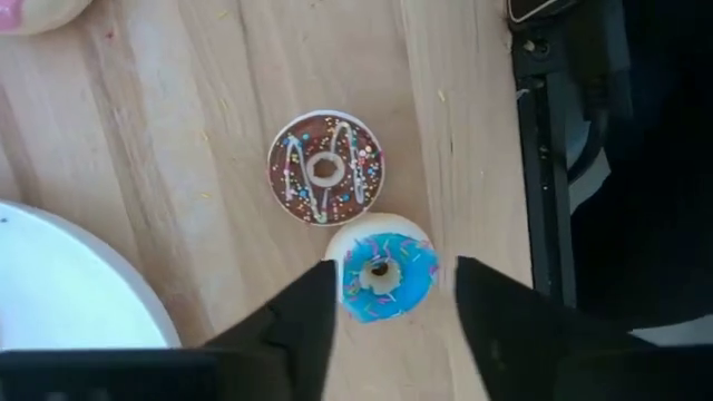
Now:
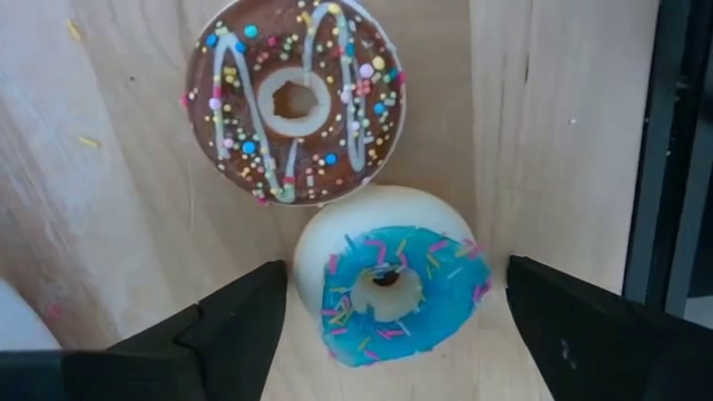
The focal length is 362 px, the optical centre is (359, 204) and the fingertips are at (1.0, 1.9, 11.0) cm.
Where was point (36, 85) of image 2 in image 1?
[178, 164]
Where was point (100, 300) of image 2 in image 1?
[200, 297]
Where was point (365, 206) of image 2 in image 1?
[365, 224]
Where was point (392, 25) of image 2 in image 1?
[376, 127]
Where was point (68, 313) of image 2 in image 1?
[180, 306]
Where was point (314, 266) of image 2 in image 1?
[338, 259]
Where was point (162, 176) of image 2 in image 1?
[245, 214]
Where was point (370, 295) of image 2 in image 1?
[371, 279]
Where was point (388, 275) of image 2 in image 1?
[381, 267]
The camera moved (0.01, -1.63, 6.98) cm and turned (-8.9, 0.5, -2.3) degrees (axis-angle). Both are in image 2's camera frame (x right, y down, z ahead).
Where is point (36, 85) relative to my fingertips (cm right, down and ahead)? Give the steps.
In image 1: (178, 164)
Lens distortion: small
With the camera's turn undone = (178, 164) rotated by (8.9, -0.5, 2.3) degrees = (171, 98)
Disparity in x = 171 - 36 = 135 px
Pixels from centre = 171 - 359 = -188 px
Depth = (focal length · move right - pixels from centre · move ahead) / disparity = (362 · 0.01 - (-188) · 6.98) / 135 = (3.62 - (-1312.24)) / 135 = 1315.86 / 135 = 9.7 cm
Right of the camera = (x - centre x) · depth / focal length = (36 - 359) · 9.7 / 362 = -8.7 cm
Down from the camera = (y - centre y) · depth / focal length = (85 - 204) · 9.7 / 362 = -3.2 cm
Offset = (right, down, depth) - fingertips = (-8.7, -3.2, 9.7) - (1.0, 1.9, 11.0) = (-9.7, -5.1, -1.3) cm
Is that point where the fingertips would close? no
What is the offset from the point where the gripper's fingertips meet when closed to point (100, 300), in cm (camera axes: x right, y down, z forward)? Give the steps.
In image 1: (200, 297)
Lens distortion: small
With the camera's turn undone = (200, 297) rotated by (8.9, -0.5, 2.3) degrees = (198, 233)
Disparity in x = 198 - 100 = 98 px
Pixels from centre = 198 - 359 = -161 px
Depth = (focal length · move right - pixels from centre · move ahead) / disparity = (362 · 0.01 - (-161) · 6.98) / 98 = (3.62 - (-1123.78)) / 98 = 1127.4 / 98 = 11.5 cm
Right of the camera ≈ -8.4 cm
Down from the camera ≈ 3.1 cm
Offset = (right, down, depth) - fingertips = (-8.4, 3.1, 11.5) - (1.0, 1.9, 11.0) = (-9.4, 1.2, 0.5) cm
Is that point where the fingertips would close? no
